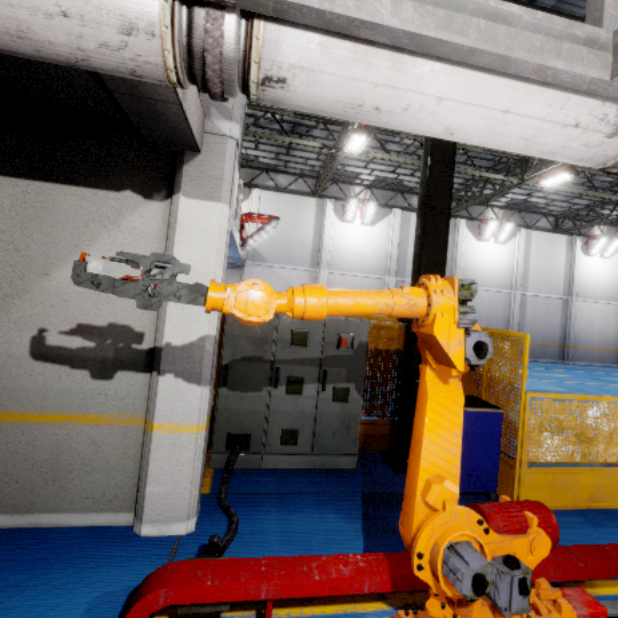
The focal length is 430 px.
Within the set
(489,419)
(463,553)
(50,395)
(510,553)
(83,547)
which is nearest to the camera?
(463,553)

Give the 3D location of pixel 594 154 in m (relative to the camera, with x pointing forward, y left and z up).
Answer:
(1.84, -1.35, 0.73)

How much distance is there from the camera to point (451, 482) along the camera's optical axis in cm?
244

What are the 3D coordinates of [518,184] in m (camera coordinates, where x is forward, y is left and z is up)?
(16.70, -8.77, 5.20)

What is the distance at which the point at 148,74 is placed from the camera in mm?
1666

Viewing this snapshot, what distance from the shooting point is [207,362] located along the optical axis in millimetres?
4504

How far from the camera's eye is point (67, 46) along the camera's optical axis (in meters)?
1.57

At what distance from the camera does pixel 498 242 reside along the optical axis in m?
24.3

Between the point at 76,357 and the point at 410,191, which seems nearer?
the point at 76,357

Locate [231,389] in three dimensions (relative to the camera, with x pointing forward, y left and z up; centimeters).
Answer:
(613, 103, -108)

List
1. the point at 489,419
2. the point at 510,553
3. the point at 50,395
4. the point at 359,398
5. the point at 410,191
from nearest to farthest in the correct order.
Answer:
the point at 510,553
the point at 50,395
the point at 489,419
the point at 359,398
the point at 410,191

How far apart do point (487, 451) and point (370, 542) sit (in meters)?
2.01

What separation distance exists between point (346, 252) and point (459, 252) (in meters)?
6.74

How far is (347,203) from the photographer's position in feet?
73.8

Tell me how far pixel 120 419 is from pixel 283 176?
20.1 metres

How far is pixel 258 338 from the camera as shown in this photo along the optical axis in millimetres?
6149

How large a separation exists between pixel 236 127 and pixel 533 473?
5.52 m

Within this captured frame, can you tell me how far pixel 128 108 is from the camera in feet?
11.5

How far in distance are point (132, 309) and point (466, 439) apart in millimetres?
4246

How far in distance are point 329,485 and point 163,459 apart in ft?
7.67

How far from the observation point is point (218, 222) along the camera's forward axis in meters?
4.43

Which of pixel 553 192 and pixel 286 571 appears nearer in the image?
pixel 286 571

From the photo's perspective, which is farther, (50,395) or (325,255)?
(325,255)
